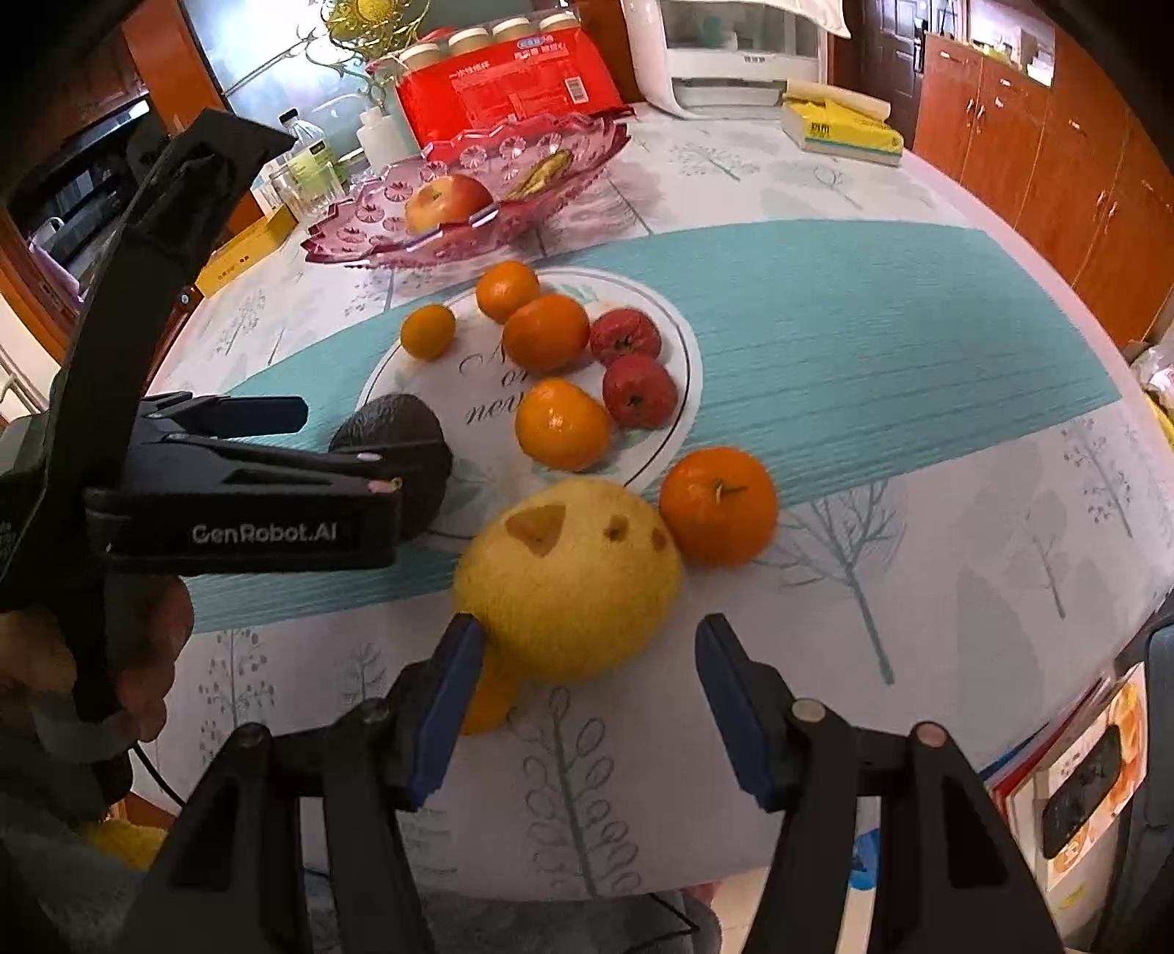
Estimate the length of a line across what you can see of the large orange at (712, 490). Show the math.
Real size ≈ 4.4 cm
Edges: (692, 452), (749, 560)
Size in the image = √((749 - 692)² + (560 - 452)²) = 122 px
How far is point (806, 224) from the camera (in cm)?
27.5
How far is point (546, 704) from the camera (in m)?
0.158
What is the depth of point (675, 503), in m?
0.154
